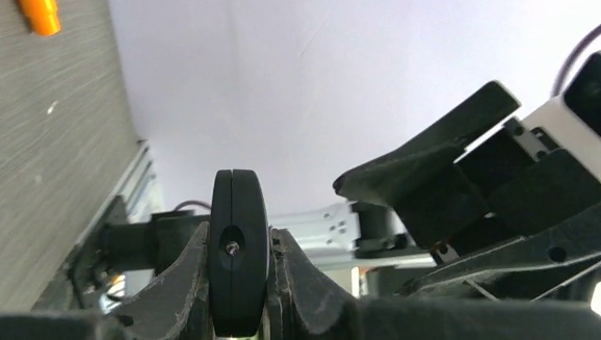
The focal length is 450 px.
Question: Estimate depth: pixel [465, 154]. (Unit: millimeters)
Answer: Its depth is about 297 mm.

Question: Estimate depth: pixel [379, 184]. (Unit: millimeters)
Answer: Its depth is about 272 mm.

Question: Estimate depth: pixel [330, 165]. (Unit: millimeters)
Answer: Its depth is about 891 mm.

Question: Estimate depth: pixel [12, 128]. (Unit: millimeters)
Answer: Its depth is about 384 mm.

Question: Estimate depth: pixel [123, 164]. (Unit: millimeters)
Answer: Its depth is about 694 mm.

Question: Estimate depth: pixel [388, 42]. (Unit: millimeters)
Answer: Its depth is about 810 mm.

